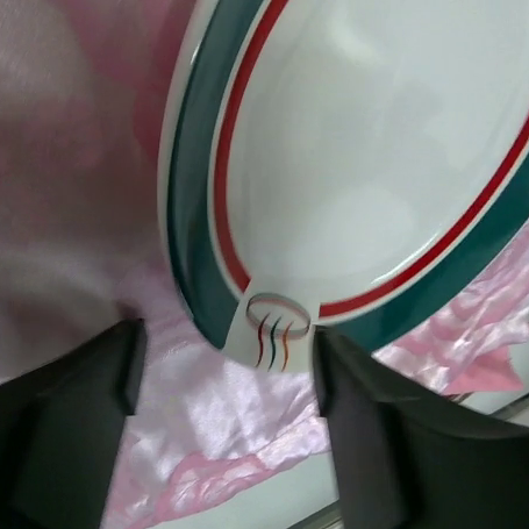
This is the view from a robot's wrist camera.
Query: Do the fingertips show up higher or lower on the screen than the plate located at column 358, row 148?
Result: lower
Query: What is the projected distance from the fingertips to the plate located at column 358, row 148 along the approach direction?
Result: 5.0 centimetres
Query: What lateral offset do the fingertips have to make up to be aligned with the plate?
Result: 4.4 centimetres right
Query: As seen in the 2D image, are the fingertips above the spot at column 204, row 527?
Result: yes
